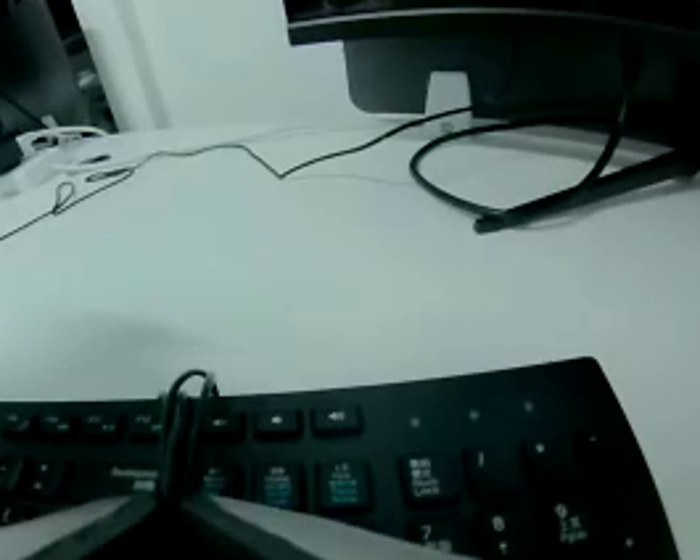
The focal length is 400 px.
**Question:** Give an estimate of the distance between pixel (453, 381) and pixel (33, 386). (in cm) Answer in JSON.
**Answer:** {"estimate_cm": 20.7}

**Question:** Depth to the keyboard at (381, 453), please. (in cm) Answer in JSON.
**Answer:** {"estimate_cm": 13.3}

